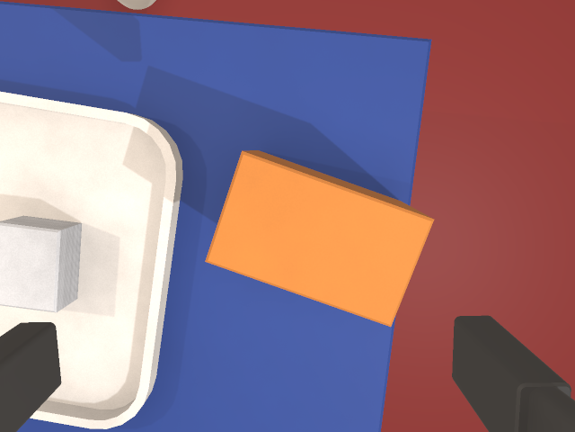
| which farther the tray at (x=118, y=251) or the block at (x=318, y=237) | tray |
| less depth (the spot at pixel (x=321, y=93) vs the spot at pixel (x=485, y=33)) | spot at pixel (x=321, y=93) |
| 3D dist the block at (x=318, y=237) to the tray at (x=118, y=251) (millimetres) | 145 |
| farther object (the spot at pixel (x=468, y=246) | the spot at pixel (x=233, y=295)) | spot at pixel (x=468, y=246) |
